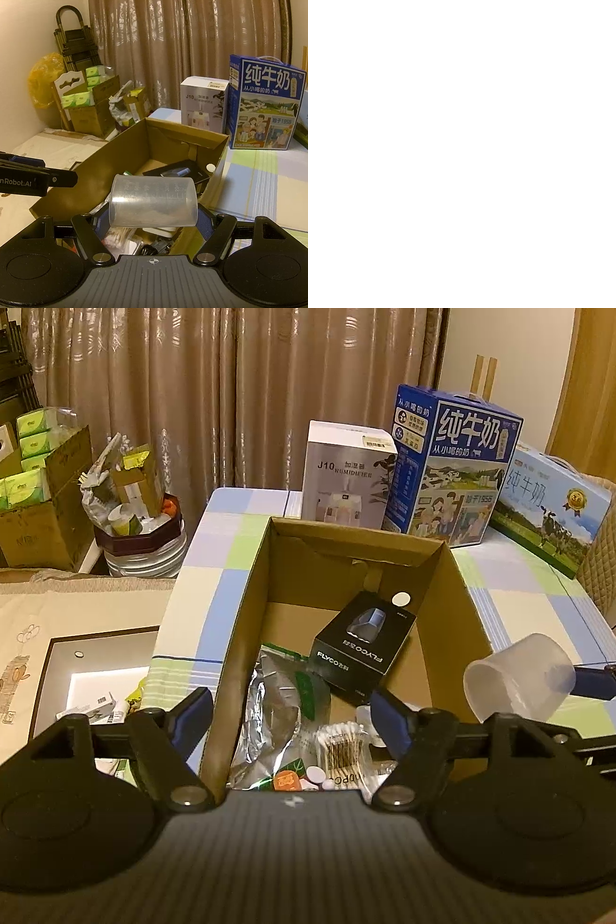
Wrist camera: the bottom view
the black carton at (362, 642) or the surface at (578, 628) nearer to camera
the black carton at (362, 642)
What's the distance to the surface at (390, 575) from the camera position (cm)?
approx. 42.8 cm
In this picture, how far from the camera is the surface at (54, 650) (cm)?
approx. 56.1 cm
depth of the surface at (89, 653)
In cm, please.
approx. 61.7 cm
